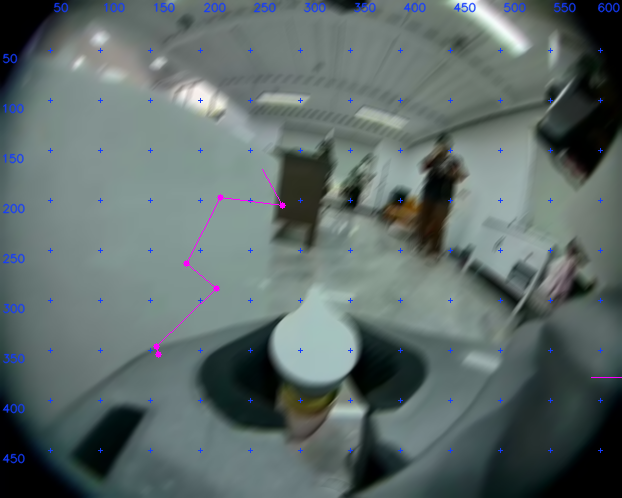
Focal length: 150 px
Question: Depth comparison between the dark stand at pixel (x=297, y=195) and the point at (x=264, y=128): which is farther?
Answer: the point at (x=264, y=128)

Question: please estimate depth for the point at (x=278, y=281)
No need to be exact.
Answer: approx. 0.8 metres

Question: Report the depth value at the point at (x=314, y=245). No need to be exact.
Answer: approx. 1.4 metres

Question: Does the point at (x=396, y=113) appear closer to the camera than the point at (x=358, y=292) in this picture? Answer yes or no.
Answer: no

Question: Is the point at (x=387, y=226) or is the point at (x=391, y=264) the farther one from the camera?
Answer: the point at (x=387, y=226)

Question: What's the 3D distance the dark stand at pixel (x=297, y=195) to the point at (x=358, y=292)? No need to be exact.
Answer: approx. 0.8 metres

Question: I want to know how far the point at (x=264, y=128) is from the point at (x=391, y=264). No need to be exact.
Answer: approx. 5.4 metres

